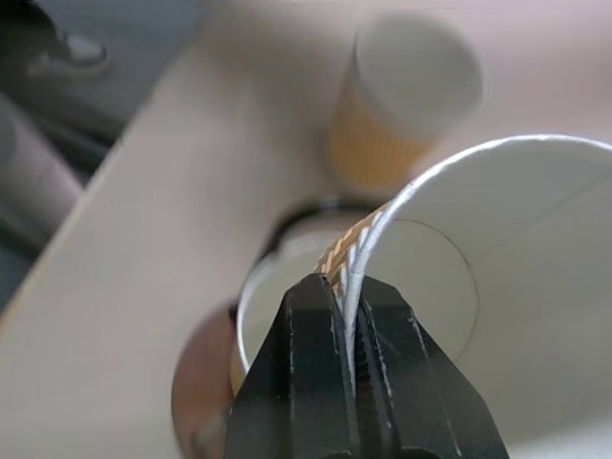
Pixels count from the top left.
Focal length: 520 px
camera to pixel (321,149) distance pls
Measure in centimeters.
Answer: 33.5 centimetres
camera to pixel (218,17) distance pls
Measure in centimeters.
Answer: 36.2 centimetres
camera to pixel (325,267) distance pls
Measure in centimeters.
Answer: 10.6 centimetres
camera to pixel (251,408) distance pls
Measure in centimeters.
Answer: 6.2 centimetres
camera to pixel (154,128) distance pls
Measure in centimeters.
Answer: 30.7 centimetres
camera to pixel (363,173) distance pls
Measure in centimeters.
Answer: 30.8 centimetres
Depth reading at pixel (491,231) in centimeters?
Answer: 12.5 centimetres
